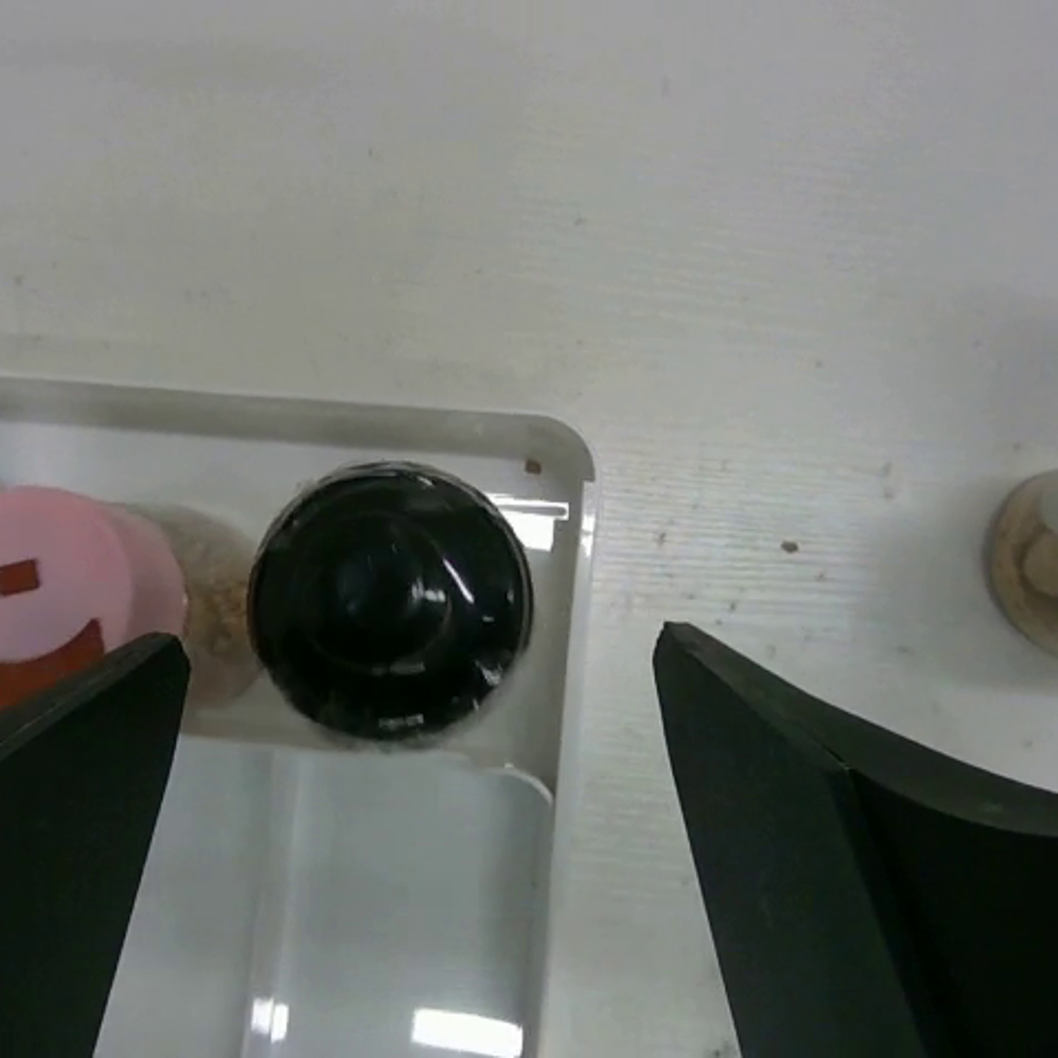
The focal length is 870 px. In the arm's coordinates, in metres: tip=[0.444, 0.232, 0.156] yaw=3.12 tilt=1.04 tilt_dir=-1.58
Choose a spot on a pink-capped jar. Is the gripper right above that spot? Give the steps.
Pink-capped jar: at (38, 578)
Where the gripper would land: (421, 651)
Gap right in the image ≈ -0.078 m
Gap up in the image ≈ 0.016 m
Image right, in the arm's axes = (cos(yaw), sin(yaw)) = (cos(3.12), sin(3.12)) = (-1.000, 0.022)
Image up, in the arm's axes = (-sin(yaw), cos(yaw)) = (-0.022, -1.000)
Move = gap right · image right + gap up · image up = -0.078 · (-1.000, 0.022) + 0.016 · (-0.022, -1.000) = (0.078, -0.018) m
Goal = tip + move = (0.444, 0.232) + (0.078, -0.018) = (0.522, 0.214) m
Distance to move = √(0.078² + (-0.018)²) = 0.080 m
Lined up (within 0.02 m)? 0.080 ≥ 0.02, so no
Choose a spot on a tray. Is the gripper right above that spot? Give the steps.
Tray: at (234, 457)
Where the gripper would land: (421, 651)
Gap right in the image ≈ -0.067 m
Gap up in the image ≈ 0.069 m
Image right, in the arm's axes = (cos(yaw), sin(yaw)) = (cos(3.12), sin(3.12)) = (-1.000, 0.022)
Image up, in the arm's axes = (-sin(yaw), cos(yaw)) = (-0.022, -1.000)
Move = gap right · image right + gap up · image up = -0.067 · (-1.000, 0.022) + 0.069 · (-0.022, -1.000) = (0.065, -0.070) m
Goal = tip + move = (0.444, 0.232) + (0.065, -0.070) = (0.509, 0.162) m
Distance to move = √(0.065² + (-0.070)²) = 0.096 m
Lined up (within 0.02 m)? 0.096 ≥ 0.02, so no
